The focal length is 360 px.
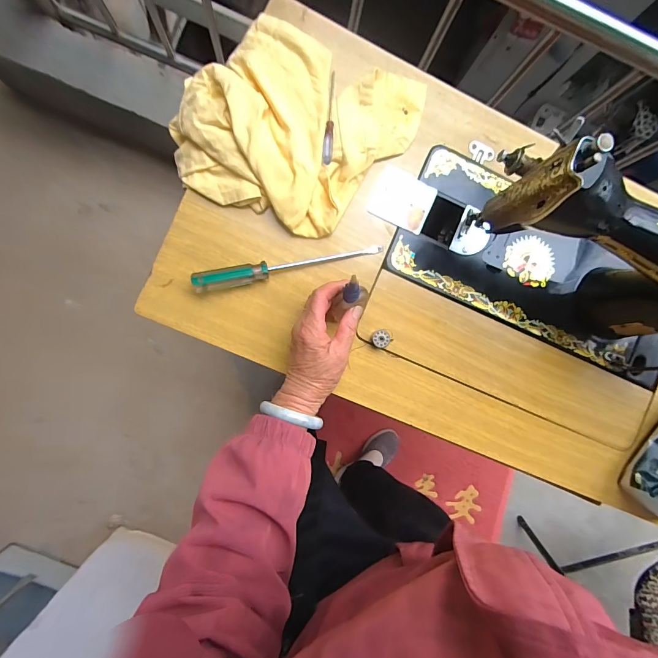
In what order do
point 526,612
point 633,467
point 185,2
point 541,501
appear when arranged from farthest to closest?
1. point 541,501
2. point 185,2
3. point 633,467
4. point 526,612

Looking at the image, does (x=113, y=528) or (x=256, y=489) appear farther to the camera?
(x=113, y=528)

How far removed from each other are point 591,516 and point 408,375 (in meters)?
1.267

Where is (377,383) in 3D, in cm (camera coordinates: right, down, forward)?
(6.3, 7.1, 46.4)

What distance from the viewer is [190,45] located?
1.131 meters

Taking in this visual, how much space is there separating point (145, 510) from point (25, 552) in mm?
320

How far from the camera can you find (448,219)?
501 millimetres

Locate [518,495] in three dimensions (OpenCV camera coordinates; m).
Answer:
(0.665, 0.586, 1.255)

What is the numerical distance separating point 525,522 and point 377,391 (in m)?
1.101

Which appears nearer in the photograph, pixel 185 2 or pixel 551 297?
pixel 551 297

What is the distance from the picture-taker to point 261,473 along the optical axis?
0.333 meters

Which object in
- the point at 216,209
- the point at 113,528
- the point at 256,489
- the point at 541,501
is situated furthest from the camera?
the point at 541,501

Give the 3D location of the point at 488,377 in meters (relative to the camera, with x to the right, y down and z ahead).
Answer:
(0.214, 0.065, 0.478)

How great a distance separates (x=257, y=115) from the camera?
0.403 m

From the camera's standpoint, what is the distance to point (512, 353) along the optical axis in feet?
1.572

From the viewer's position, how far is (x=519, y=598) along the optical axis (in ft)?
0.586

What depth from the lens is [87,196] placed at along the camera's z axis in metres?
1.120

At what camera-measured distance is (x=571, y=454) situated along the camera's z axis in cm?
48.8

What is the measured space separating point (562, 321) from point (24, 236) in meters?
1.407

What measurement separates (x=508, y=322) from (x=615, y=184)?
20.7 centimetres

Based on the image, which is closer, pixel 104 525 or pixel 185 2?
pixel 185 2

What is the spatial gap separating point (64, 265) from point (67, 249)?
0.182 feet

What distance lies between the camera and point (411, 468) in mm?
1197
